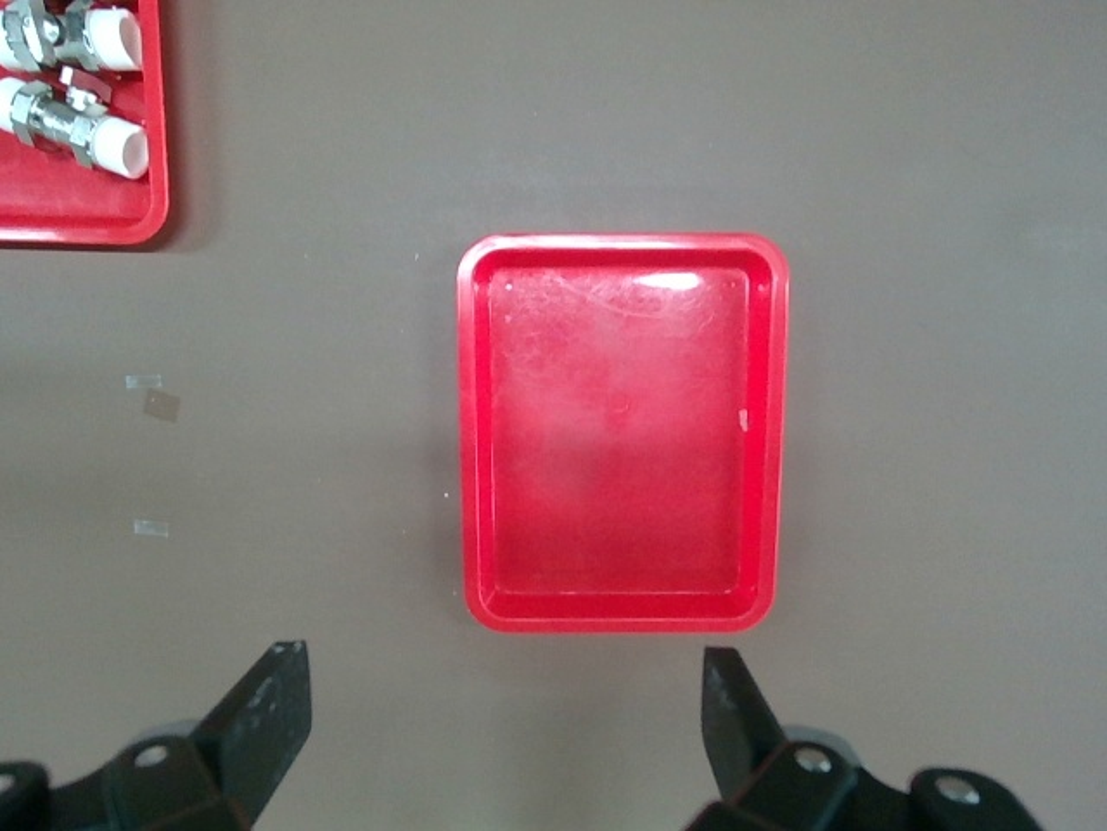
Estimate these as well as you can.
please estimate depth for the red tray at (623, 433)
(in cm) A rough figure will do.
57

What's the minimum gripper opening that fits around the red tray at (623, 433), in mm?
263

